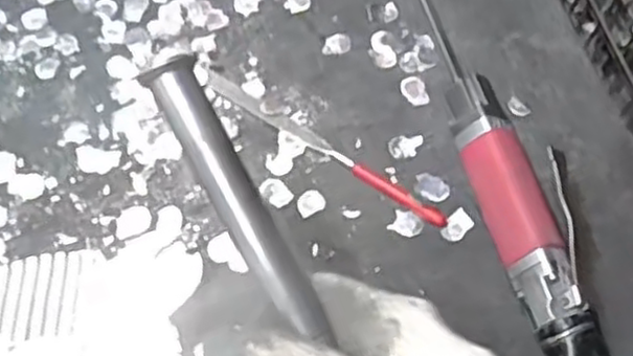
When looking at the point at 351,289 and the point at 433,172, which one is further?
the point at 433,172

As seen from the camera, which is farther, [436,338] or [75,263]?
[75,263]

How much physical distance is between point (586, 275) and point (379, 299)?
0.152 meters

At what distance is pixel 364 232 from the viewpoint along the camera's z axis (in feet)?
1.371

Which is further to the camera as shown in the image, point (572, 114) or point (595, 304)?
point (572, 114)

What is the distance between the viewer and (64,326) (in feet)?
1.207

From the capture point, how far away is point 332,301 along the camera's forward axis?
0.313 m

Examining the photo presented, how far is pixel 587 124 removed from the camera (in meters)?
0.440

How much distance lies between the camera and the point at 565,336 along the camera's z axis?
35.7 cm

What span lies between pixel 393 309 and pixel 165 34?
26.0cm

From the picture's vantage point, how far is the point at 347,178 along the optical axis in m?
0.433

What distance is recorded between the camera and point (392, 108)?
0.452 metres

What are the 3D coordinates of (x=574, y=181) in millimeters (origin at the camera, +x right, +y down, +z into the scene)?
(147, 2, 424)

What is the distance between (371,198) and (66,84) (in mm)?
194

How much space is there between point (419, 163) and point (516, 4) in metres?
0.131

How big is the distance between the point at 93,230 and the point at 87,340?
82mm

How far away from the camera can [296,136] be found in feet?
1.459

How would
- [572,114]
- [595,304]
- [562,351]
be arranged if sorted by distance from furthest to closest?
[572,114]
[595,304]
[562,351]

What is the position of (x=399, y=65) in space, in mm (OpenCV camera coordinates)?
(51, -68, 463)

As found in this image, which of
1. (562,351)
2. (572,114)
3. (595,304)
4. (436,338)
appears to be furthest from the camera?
(572,114)

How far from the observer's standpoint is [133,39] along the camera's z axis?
482mm

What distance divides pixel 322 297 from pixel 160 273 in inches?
3.88

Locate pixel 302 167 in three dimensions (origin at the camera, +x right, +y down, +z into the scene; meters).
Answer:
(-0.007, -0.006, 0.438)
